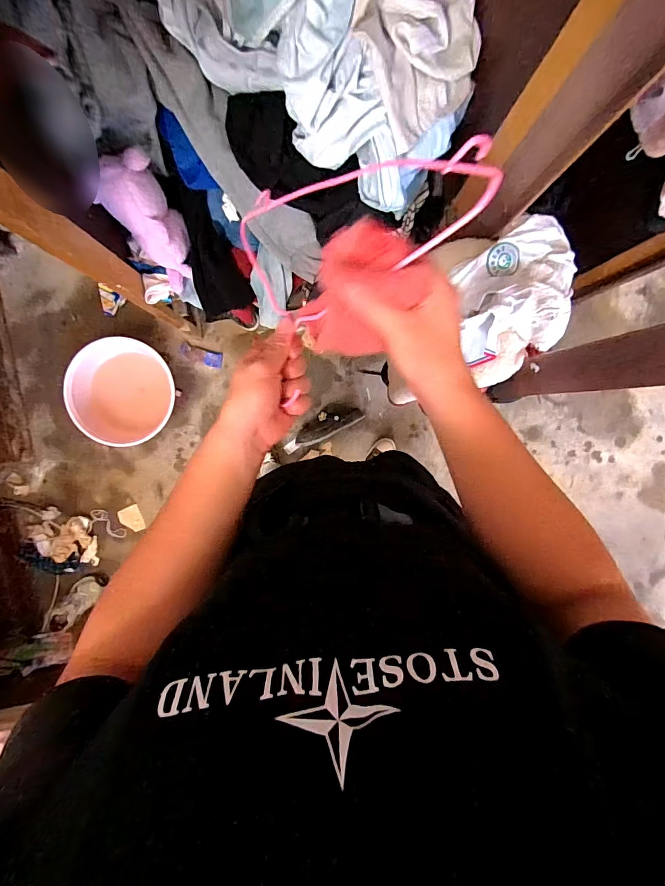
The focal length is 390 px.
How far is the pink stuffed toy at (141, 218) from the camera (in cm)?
84.8
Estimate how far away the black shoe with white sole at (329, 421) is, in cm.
146.3
